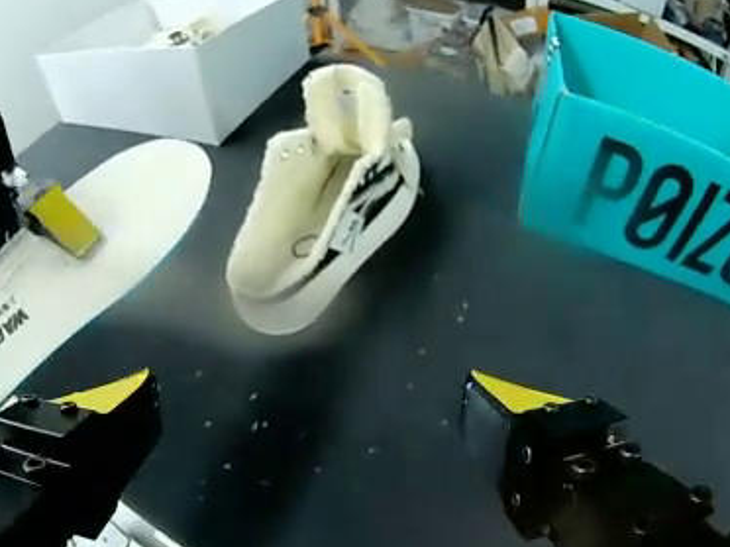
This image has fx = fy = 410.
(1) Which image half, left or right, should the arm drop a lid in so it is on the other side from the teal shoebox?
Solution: left
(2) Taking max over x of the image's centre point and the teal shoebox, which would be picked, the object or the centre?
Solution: the object
